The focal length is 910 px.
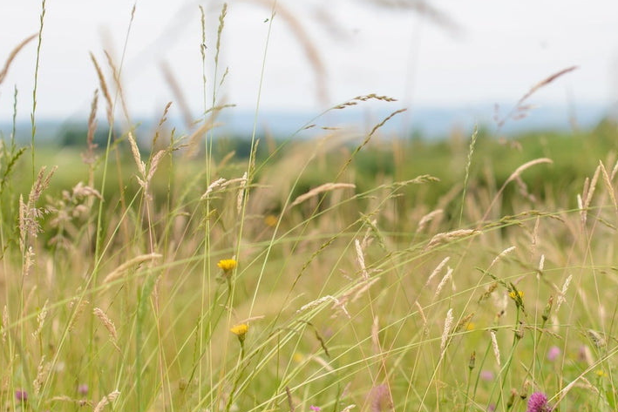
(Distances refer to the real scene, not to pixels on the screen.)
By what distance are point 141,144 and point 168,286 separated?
1.59m

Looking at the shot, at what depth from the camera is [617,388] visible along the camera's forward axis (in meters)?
1.69

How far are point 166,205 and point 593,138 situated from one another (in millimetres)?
1543

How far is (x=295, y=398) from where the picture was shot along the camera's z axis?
8.51ft

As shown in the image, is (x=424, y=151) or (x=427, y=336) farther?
(x=424, y=151)

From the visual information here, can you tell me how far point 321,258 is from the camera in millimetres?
3669

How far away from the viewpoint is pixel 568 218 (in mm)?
2614

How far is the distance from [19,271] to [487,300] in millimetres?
1263

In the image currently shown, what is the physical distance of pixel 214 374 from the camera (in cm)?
206

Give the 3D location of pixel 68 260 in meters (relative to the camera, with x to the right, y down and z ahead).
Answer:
(-0.86, 0.20, 3.42)

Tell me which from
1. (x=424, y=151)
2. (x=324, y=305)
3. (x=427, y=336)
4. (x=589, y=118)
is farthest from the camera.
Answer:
(x=424, y=151)

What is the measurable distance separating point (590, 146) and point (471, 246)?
109cm

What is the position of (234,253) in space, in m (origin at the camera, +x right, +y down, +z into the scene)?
(-0.16, 0.10, 2.00)

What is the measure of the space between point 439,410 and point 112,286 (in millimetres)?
723

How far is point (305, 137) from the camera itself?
7.70 ft

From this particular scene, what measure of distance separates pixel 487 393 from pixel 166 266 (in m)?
1.32

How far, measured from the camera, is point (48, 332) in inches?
94.6

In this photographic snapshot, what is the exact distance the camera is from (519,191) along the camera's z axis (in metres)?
2.66

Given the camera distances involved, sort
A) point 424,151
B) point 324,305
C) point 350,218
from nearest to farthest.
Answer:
point 324,305 < point 350,218 < point 424,151

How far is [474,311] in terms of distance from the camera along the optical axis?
1963 mm

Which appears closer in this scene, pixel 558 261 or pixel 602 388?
pixel 602 388

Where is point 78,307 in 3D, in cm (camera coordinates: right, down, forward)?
(-40, 18, 163)

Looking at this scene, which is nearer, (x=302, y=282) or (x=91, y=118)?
(x=91, y=118)
